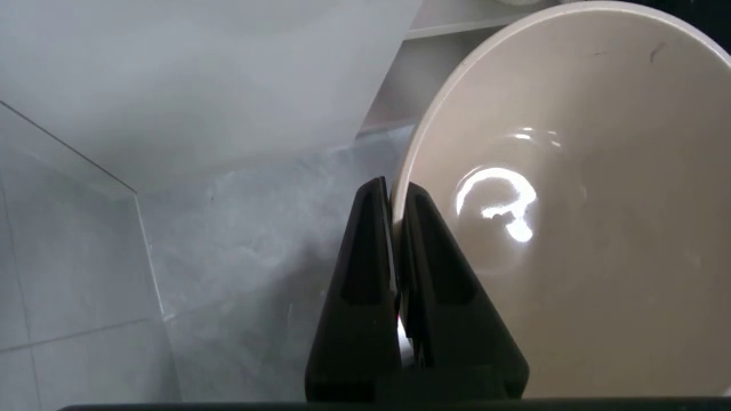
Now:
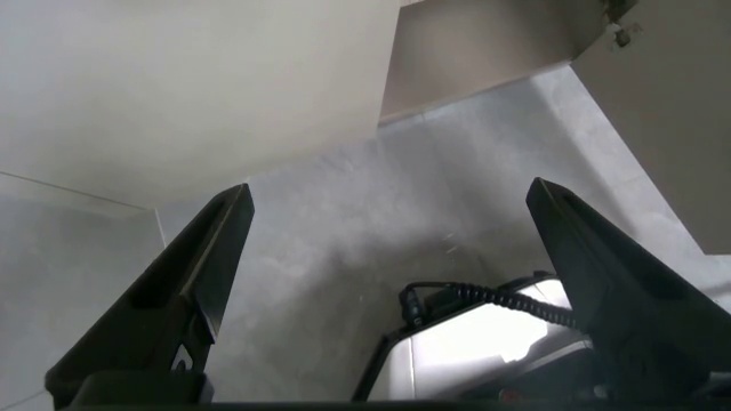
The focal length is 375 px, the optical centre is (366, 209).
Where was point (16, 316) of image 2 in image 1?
[50, 268]
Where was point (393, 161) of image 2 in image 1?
[361, 169]
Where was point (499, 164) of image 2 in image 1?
hidden
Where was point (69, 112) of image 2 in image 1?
[149, 89]
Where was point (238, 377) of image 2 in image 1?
[210, 360]
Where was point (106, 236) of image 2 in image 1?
[104, 213]
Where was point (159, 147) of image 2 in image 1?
[189, 131]
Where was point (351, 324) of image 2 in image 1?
[319, 311]
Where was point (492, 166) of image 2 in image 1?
hidden
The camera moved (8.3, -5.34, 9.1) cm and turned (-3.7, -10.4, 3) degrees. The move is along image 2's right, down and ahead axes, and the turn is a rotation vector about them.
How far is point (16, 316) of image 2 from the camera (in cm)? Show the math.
Same point in image 1: (50, 268)
Lens distortion: small
With the camera's turn undone = (50, 268) rotated by (3.7, 10.4, -3) degrees = (156, 251)
Disparity in x = 156 - 16 = 140 px
Pixels from centre = 156 - 366 = -210 px
Depth = (focal length * move right - pixels from centre * move ahead) / disparity = (375 * 8.3 - (-210) * 9.1) / 140 = (3112.5 - (-1911)) / 140 = 5023.5 / 140 = 35.9 cm
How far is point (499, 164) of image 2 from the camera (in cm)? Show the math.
Same point in image 1: hidden, so can't triangulate
Depth by eye: about 74.1 cm
